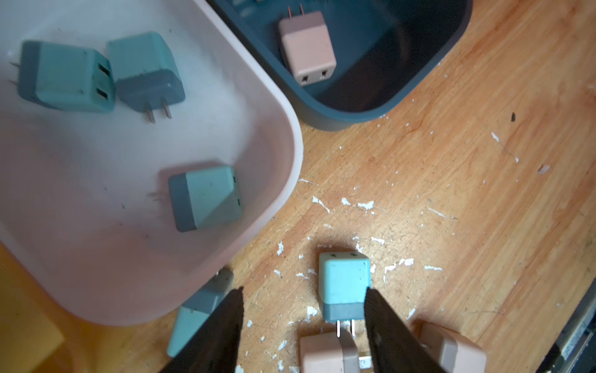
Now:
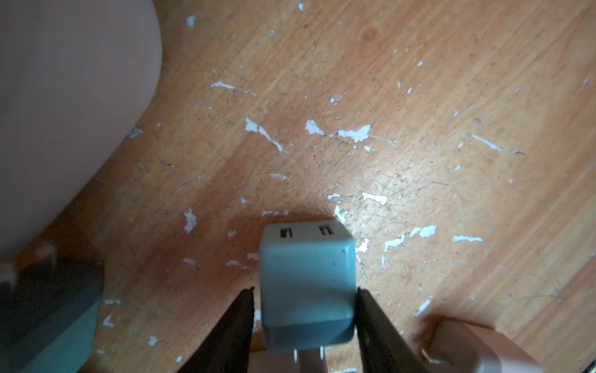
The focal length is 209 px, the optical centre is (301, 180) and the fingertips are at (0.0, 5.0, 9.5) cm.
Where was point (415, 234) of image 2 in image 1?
[402, 263]
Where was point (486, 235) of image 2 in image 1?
[444, 266]
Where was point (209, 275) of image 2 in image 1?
[286, 281]
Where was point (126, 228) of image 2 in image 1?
[248, 250]
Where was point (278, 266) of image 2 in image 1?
[332, 270]
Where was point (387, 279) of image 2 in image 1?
[387, 291]
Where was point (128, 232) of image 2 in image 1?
[248, 252]
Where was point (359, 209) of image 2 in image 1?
[369, 246]
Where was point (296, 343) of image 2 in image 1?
[340, 314]
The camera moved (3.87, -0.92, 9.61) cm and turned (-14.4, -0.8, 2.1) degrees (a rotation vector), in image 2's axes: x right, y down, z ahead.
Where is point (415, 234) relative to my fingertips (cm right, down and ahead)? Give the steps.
Match in image 1: (402, 263)
Lens distortion: small, but non-square pixels can throw off triangulation
Depth by eye: about 11.6 cm
Right of the camera: about 6.3 cm
Down from the camera: about 2.8 cm
Offset = (right, down, depth) - fingertips = (6.3, 2.8, 11.6) - (0.0, 5.0, 9.5) = (6.3, -2.2, 2.1) cm
Between the fingers? no
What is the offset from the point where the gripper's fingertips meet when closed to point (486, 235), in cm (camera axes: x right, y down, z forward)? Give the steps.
Match in image 1: (444, 266)
Lens distortion: small
Corrected for the turn = (444, 266) rotated by (14.4, 0.8, -2.1) degrees = (441, 205)
Disparity in x = 441 - 486 = -45 px
Pixels from centre = 441 - 301 = 140 px
Depth = (focal length * move right - pixels from centre * move ahead) / disparity = (209 * 3.87 - 140 * 9.61) / (-45) = (808.83 - 1345.4) / (-45) = -536.57 / (-45) = 11.9 cm
Right of the camera: about 10.5 cm
Down from the camera: about 3.0 cm
Offset = (right, down, depth) - fingertips = (10.5, 3.0, 11.9) - (0.0, 5.0, 9.5) = (10.5, -2.0, 2.4) cm
Between the fingers? no
